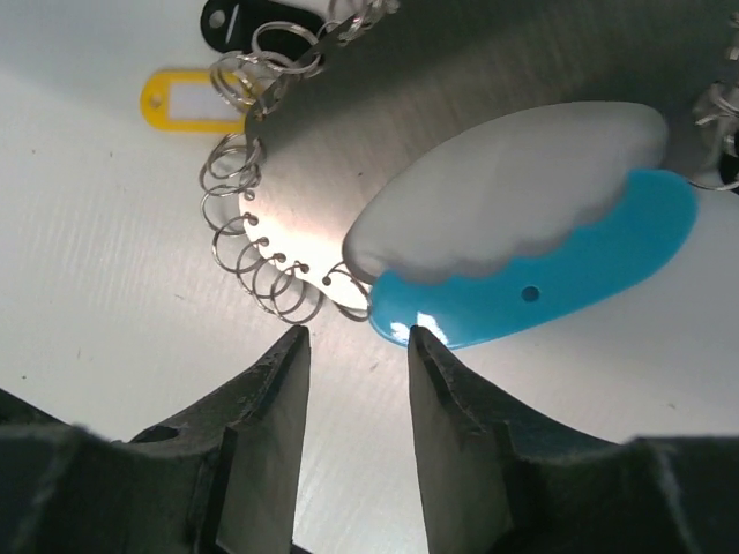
[request] What's the camera depth reading for the surface at (658, 87)? Reply in plain English.
[reply] Approximately 0.155 metres.
[request] What's the camera depth reading for the grey metal plate located at (470, 127)? Reply in plain English.
[reply] Approximately 0.168 metres.
[request] What's the camera depth reading for the surface at (439, 354)? Reply in plain English.
[reply] Approximately 0.120 metres.
[request] What's the camera depth reading for the surface at (67, 341)? Reply in plain English.
[reply] Approximately 0.227 metres.
[request] What's the camera depth reading for the surface at (206, 282)? Reply in plain English.
[reply] Approximately 0.205 metres.
[request] What's the camera depth reading for the surface at (390, 313)? Reply in plain English.
[reply] Approximately 0.188 metres.
[request] Find the depth of the surface at (641, 332). Reply in plain English.
[reply] That's 0.177 metres.
